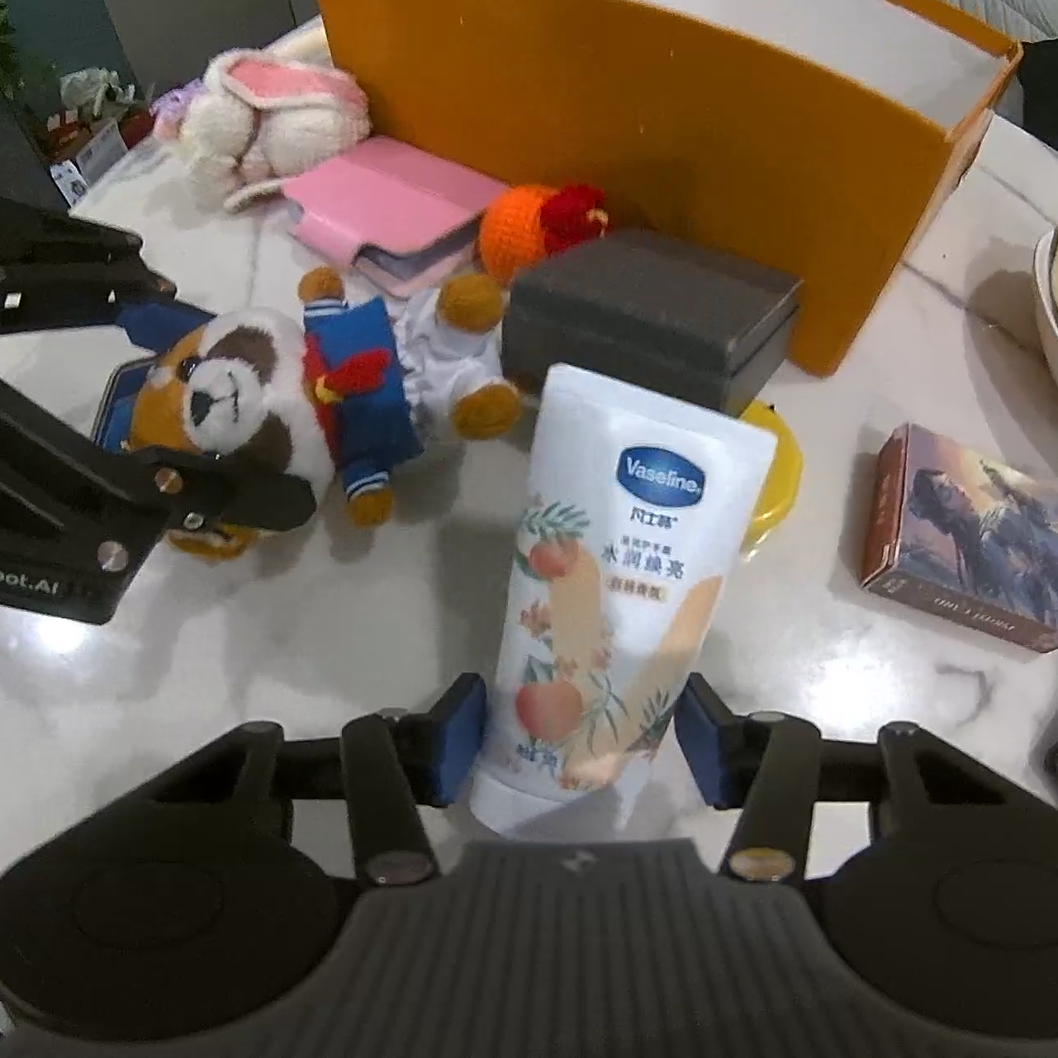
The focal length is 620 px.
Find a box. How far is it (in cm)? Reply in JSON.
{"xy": [971, 541], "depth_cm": 17.3}
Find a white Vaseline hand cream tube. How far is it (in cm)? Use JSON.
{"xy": [645, 486], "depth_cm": 10.5}
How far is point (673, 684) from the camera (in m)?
0.120
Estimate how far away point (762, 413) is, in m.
0.191
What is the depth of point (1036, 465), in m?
0.213
